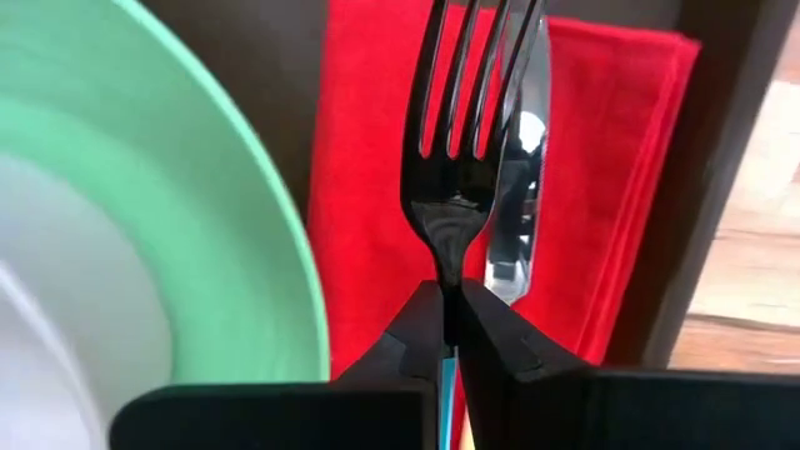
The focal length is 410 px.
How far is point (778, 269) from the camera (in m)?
0.150
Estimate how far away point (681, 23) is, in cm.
12.8
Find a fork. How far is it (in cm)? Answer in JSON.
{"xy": [448, 179], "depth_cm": 10.3}
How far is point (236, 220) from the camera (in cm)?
14.4
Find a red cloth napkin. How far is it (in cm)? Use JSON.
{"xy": [620, 68], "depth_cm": 12.9}
